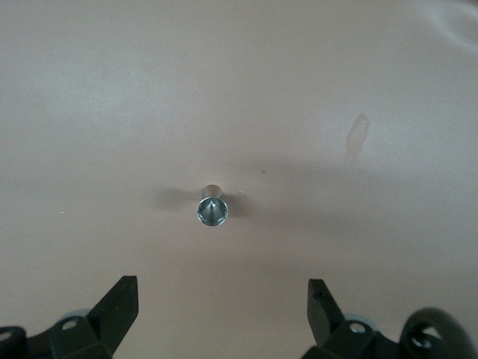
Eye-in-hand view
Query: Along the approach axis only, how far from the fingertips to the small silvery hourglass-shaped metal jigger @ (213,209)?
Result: 30.0 cm.
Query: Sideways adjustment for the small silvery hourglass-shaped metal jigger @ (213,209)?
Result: 3.5 cm to the left.
